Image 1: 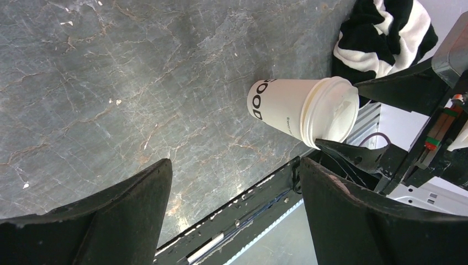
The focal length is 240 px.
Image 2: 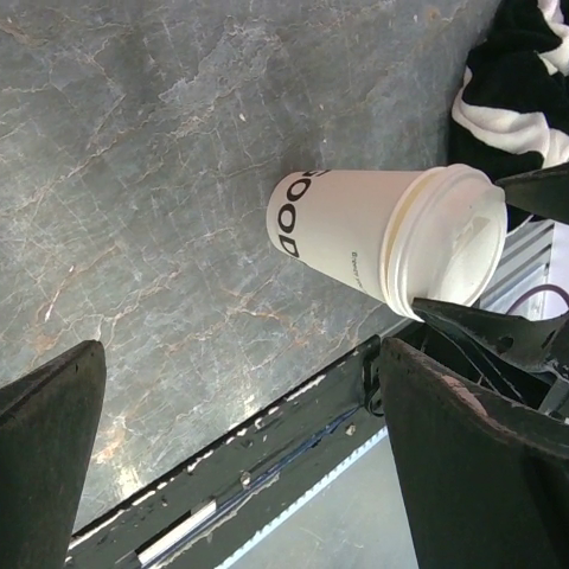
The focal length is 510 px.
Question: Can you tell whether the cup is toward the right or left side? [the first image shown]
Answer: Right.

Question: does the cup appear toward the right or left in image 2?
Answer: Right.

